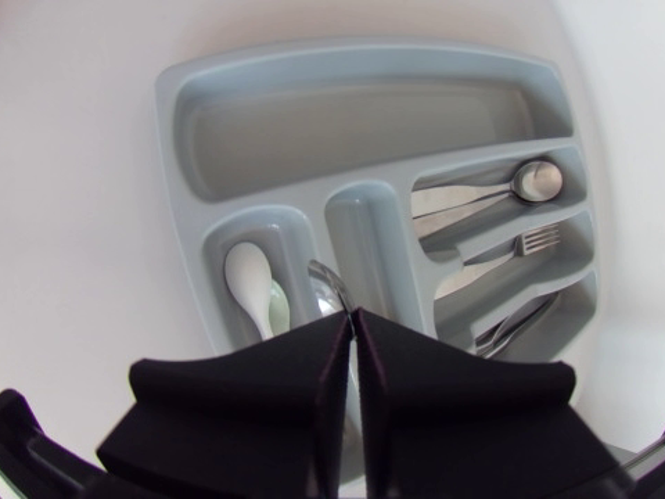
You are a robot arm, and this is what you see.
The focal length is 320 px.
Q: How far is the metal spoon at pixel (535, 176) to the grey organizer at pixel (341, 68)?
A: 8.3 in.
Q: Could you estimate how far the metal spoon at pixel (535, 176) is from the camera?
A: 10.0 in.
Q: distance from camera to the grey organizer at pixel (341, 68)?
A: 7.1 in.
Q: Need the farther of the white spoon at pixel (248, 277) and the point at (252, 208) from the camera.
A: The white spoon at pixel (248, 277).
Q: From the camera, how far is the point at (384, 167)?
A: 6.6 in.
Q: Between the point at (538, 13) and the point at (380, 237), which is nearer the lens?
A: The point at (380, 237).
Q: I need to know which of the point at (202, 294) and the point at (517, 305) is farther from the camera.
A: The point at (517, 305).
